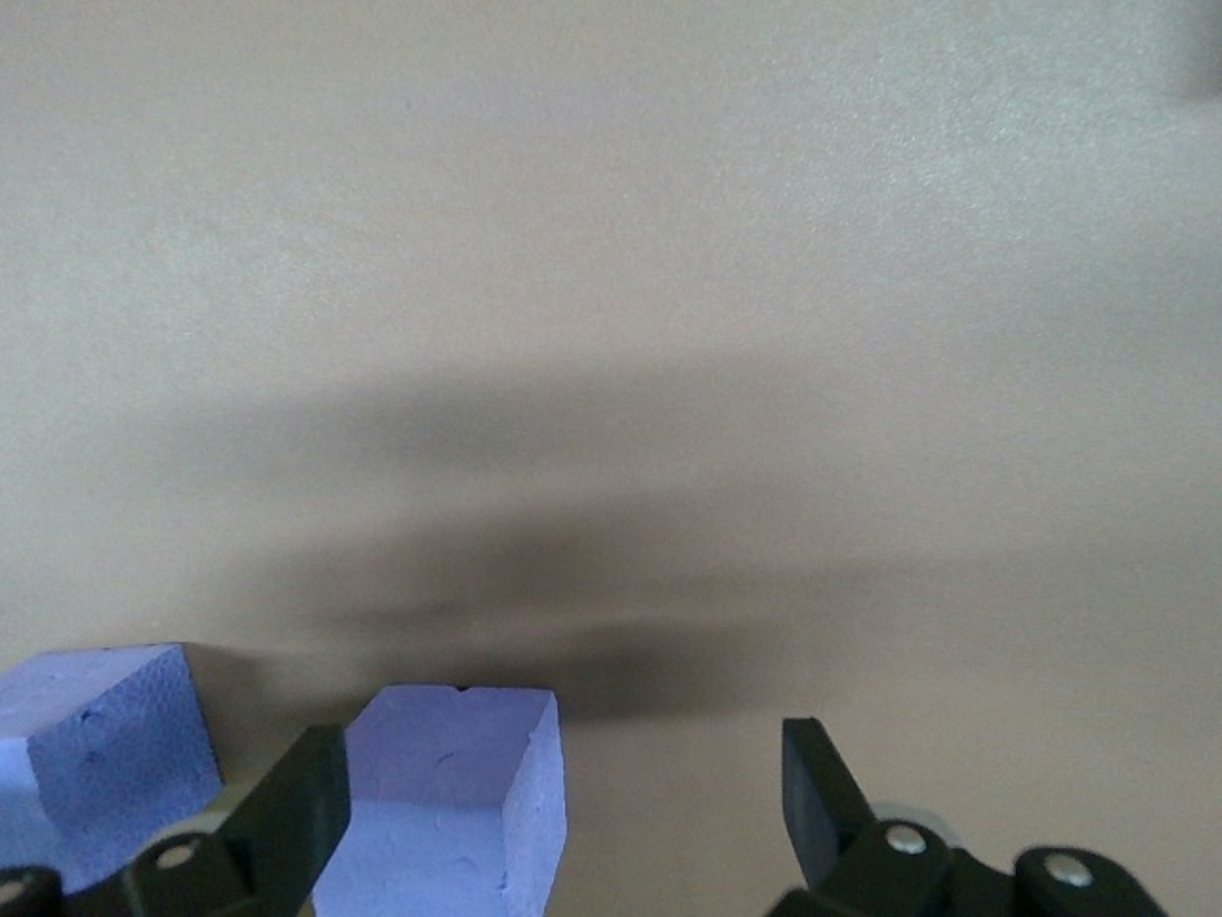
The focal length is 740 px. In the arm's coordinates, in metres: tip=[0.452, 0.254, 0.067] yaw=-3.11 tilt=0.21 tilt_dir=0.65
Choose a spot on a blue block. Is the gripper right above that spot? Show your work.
Blue block: pixel (107, 763)
Where the gripper would land: (617, 598)
Offset right in the image ≈ -0.156 m
Offset up in the image ≈ -0.047 m
Image right, in the arm's axes = (cos(yaw), sin(yaw)) = (cos(-3.11), sin(-3.11)) = (-1.000, -0.032)
Image up, in the arm's axes = (-sin(yaw), cos(yaw)) = (0.032, -1.000)
Move = offset right × image right + offset up × image up = -0.156 × (-1.000, -0.032) + (-0.047) × (0.032, -1.000) = (0.154, 0.052) m
Goal = tip + move = (0.452, 0.254) + (0.154, 0.052) = (0.606, 0.306) m
Length of the move = √(0.154² + 0.052²) = 0.163 m
Lined up (within 0.02 m)? 0.163 ≥ 0.02, so no
